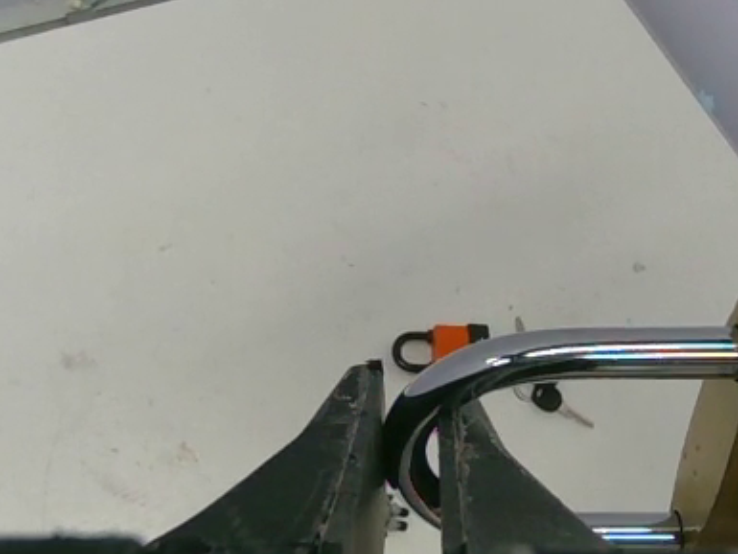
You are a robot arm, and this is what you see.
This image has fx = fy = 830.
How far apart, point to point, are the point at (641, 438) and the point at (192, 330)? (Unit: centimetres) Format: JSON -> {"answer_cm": 35.3}
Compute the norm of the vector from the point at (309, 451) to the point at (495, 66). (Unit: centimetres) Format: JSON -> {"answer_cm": 70.5}
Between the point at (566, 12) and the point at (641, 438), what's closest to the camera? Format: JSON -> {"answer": "point at (641, 438)"}
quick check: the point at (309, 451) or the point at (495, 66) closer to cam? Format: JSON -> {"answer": "point at (309, 451)"}
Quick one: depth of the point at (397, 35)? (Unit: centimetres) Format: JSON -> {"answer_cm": 75.2}
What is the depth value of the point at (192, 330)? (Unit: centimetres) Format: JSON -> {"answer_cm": 60.1}
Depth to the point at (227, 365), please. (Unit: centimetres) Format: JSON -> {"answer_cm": 59.6}
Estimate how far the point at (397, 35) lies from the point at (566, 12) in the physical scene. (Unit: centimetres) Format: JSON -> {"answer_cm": 18.6}
